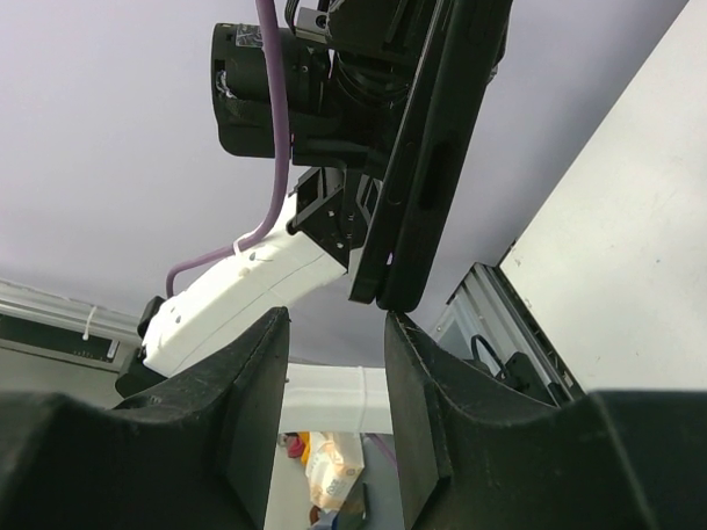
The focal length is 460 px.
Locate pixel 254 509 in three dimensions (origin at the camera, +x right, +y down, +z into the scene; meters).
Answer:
(-0.020, 0.050, 0.093)

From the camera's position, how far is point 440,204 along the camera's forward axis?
0.122 metres

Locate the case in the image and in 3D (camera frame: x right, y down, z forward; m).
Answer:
(432, 146), at (0.020, -0.029, 0.114)

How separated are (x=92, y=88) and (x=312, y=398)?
438 millimetres

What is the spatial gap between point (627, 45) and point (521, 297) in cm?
34.4

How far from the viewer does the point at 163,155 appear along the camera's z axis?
22.68 inches

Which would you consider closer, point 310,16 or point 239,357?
point 239,357

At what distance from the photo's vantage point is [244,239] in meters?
0.331

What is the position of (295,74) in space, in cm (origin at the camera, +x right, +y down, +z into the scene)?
(-3.1, -10.1, 24.1)

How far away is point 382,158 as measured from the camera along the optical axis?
0.272 metres

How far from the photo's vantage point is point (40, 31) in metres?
0.488

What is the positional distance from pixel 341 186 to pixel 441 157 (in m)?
0.170

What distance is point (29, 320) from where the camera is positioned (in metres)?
0.705

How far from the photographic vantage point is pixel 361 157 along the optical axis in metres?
0.272

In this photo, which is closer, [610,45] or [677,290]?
[677,290]

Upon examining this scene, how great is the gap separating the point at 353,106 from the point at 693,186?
0.379 metres

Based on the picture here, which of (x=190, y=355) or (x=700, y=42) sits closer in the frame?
(x=190, y=355)

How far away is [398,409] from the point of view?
0.113 metres
